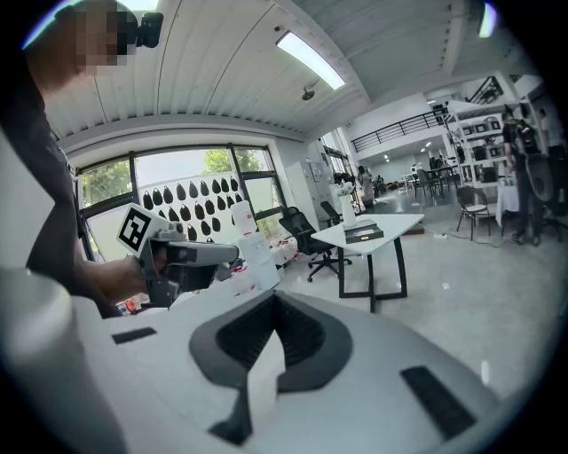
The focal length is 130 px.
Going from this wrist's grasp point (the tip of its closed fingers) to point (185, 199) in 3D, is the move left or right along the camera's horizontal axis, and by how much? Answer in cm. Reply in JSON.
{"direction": "left", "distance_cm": 141.2}

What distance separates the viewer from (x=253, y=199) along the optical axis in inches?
102.87

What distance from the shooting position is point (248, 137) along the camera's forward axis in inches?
91.15

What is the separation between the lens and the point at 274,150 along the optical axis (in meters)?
2.772

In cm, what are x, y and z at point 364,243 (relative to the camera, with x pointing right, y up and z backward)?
(50.1, -10.5, -71.2)

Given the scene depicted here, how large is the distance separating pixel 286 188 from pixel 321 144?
2.550 meters

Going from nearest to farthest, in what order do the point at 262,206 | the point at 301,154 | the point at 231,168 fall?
the point at 231,168 < the point at 262,206 < the point at 301,154

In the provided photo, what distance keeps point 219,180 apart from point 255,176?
2.436 feet

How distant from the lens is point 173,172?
1680 mm

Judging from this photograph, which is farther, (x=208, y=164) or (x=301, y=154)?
(x=301, y=154)

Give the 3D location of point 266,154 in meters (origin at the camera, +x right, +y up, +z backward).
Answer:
(-0.293, 1.646, -2.887)

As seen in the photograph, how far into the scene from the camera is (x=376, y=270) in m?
1.436

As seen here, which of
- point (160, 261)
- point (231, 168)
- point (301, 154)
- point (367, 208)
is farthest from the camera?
point (367, 208)

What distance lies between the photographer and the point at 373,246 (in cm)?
64.0

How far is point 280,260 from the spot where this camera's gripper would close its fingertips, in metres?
2.289

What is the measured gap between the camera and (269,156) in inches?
114.27

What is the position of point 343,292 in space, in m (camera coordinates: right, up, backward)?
(0.680, -0.702, -1.250)

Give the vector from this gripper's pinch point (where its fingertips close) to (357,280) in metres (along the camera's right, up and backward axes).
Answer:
(0.950, -0.614, -1.319)

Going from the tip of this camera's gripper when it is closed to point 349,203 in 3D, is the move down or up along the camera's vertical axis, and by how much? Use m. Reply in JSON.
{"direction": "up", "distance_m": 0.223}

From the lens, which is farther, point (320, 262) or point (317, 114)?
point (317, 114)

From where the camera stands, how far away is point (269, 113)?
214.5 cm

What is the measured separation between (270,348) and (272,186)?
2851 millimetres

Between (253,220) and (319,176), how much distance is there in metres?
1.857

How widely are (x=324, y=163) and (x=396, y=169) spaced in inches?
194.28

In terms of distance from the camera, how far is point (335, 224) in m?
2.111

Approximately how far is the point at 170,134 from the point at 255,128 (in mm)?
1507
